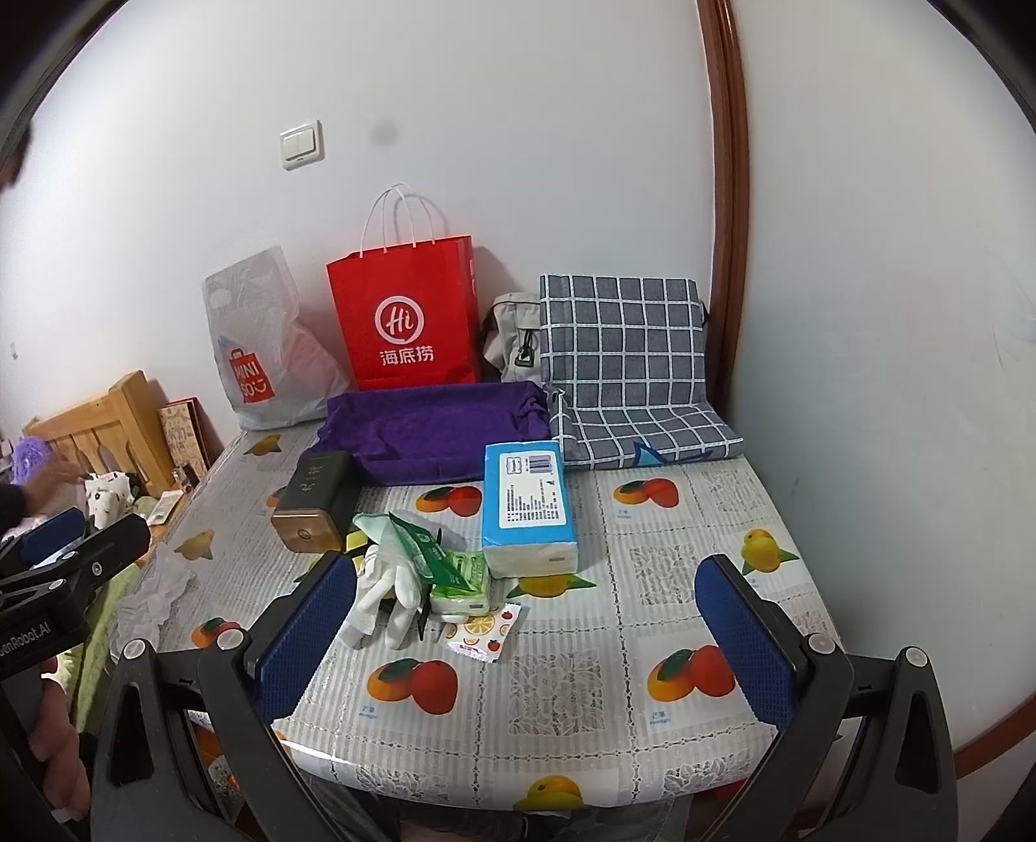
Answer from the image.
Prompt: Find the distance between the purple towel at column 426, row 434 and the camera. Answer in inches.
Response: around 24.0 in

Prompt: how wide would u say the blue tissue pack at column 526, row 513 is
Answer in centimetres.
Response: around 8.7 cm

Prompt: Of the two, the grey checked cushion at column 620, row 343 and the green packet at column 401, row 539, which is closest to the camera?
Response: the green packet

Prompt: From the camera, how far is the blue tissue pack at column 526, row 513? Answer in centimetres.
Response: around 38.9 cm

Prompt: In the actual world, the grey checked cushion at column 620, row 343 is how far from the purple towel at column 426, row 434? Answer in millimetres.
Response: around 334 mm

